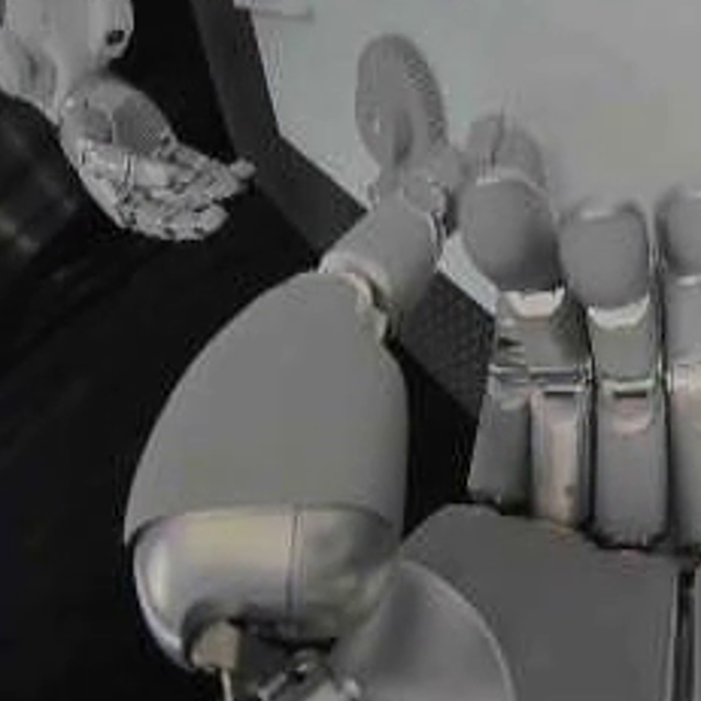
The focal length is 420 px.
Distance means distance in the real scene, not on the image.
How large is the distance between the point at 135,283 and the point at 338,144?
1.154m

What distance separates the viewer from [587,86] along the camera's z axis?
9.8 centimetres

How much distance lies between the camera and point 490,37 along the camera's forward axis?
0.121m

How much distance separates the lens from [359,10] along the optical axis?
180 mm

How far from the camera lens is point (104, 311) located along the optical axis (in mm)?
1188

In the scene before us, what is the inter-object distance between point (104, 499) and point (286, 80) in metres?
0.812

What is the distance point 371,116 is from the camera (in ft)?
0.603

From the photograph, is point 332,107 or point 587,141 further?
point 332,107

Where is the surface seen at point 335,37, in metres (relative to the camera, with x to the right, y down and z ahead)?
(-0.015, -0.144, 0.214)

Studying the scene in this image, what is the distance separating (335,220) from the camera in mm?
367

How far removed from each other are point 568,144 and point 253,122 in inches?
18.33

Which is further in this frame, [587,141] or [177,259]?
[177,259]

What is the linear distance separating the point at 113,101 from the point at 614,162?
0.377m

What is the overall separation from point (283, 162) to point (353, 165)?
19.6cm

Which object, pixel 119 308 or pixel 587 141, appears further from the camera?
pixel 119 308

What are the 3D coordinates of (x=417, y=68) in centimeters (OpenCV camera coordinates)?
(2.5, -9.4, 15.4)

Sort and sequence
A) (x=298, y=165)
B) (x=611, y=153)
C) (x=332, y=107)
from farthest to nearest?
(x=298, y=165)
(x=332, y=107)
(x=611, y=153)

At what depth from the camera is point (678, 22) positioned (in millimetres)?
64

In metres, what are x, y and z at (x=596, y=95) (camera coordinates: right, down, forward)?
(0.071, -0.060, 0.096)

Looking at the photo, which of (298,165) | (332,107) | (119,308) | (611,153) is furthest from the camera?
(119,308)

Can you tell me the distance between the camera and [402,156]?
0.601ft

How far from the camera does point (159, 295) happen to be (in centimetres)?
113.7

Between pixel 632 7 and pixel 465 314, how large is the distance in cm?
16.7
